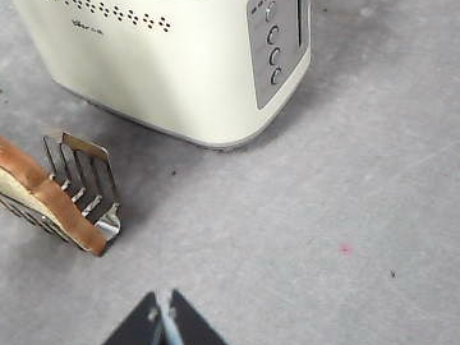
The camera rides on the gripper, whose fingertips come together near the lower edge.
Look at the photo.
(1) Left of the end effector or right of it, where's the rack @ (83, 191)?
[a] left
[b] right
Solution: a
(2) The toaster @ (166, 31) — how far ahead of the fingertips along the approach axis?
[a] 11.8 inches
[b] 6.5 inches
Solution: a
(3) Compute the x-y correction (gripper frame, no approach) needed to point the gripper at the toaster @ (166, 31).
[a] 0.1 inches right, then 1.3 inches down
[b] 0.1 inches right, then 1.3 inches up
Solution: b
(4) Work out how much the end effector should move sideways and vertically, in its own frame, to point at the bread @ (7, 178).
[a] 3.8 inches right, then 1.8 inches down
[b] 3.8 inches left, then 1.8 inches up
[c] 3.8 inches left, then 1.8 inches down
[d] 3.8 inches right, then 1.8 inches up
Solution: c
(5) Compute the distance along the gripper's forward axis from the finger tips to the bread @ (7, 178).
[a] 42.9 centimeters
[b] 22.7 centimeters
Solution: b
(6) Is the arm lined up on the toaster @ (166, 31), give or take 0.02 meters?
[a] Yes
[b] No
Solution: b
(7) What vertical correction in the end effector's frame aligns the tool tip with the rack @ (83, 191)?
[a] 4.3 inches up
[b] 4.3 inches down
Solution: b
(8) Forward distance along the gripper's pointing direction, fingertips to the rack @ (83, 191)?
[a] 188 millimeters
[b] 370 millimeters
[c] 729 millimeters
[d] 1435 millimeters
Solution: b
